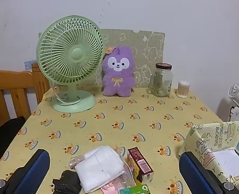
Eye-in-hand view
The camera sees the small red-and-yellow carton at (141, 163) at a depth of 10.7 inches.
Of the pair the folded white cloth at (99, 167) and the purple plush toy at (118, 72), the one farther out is the purple plush toy.
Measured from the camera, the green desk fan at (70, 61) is 16.9 inches away.
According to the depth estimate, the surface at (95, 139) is 16.2 inches from the camera.
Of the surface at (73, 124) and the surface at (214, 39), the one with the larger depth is the surface at (214, 39).
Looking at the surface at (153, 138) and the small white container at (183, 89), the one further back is the small white container at (183, 89).
